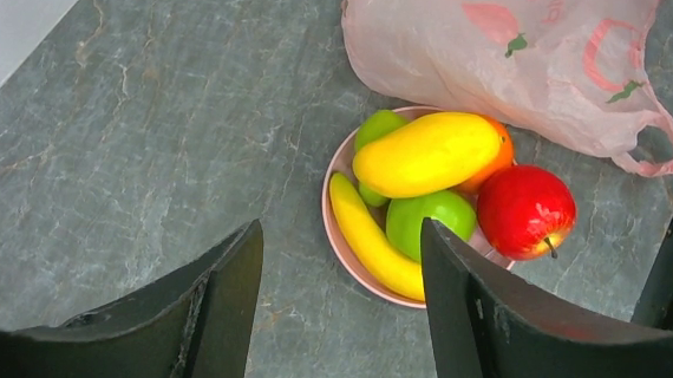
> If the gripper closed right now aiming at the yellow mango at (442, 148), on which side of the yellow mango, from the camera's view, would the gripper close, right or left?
left
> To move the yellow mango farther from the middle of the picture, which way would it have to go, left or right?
right
